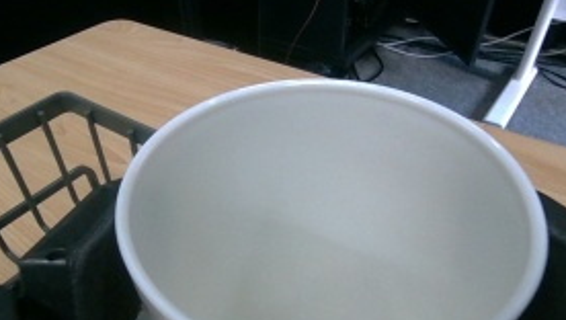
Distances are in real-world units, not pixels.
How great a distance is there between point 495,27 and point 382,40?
0.45 meters

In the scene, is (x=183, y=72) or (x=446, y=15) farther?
(x=446, y=15)

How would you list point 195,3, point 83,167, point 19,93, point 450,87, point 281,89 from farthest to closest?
point 450,87
point 195,3
point 19,93
point 83,167
point 281,89

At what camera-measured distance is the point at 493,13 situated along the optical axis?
187.0 cm

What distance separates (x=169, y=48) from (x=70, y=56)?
0.10 metres

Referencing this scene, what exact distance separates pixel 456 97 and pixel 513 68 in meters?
0.35

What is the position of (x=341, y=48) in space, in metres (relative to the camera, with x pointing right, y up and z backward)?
(0.195, 0.373, -1.528)

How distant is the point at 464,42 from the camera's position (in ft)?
5.06

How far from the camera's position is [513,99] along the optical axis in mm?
1529

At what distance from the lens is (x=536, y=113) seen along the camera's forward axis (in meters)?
1.51

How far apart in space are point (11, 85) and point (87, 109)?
0.945ft

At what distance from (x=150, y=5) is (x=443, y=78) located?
106.4 cm

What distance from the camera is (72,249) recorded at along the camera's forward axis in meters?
0.07

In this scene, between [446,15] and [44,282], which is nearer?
[44,282]

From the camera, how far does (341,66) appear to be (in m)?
1.56

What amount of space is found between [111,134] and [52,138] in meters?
0.16

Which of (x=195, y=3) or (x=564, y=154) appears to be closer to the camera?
(x=564, y=154)

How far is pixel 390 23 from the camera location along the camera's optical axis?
189.7 cm

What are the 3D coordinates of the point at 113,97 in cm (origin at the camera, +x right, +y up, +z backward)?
(-15.3, 5.6, -40.0)

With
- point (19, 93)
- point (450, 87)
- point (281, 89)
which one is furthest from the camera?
point (450, 87)

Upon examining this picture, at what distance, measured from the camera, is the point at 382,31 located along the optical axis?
72.25 inches

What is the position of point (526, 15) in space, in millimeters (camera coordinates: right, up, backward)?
(944, 560, -1794)

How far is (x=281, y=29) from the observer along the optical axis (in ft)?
4.68
